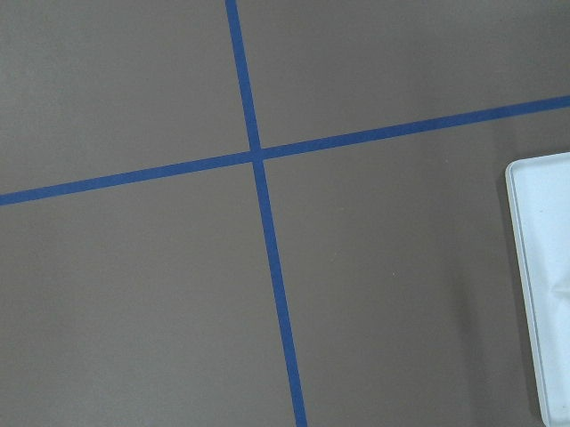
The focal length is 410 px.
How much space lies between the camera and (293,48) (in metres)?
0.379

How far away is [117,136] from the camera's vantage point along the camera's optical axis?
0.384m

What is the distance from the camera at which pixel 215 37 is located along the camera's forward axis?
38.1 cm

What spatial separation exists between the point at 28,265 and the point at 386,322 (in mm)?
334

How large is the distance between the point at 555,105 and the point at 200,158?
0.324 metres

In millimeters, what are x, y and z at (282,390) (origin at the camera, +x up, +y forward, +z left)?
(-160, 378, 2)

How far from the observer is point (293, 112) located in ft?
1.242

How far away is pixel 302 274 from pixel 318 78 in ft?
0.588

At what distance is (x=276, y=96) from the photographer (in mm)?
379

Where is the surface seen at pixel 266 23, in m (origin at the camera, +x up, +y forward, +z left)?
(0.177, 0.380, 0.017)

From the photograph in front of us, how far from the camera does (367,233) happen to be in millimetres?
376

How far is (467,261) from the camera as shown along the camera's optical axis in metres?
0.372

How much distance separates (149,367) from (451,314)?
0.279 metres

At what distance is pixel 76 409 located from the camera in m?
0.384

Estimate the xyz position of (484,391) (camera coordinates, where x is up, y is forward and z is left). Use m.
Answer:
(-0.158, 0.371, -0.179)

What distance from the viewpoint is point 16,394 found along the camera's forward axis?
1.264ft

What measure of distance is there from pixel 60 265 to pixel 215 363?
6.73 inches

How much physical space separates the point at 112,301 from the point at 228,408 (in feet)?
0.477
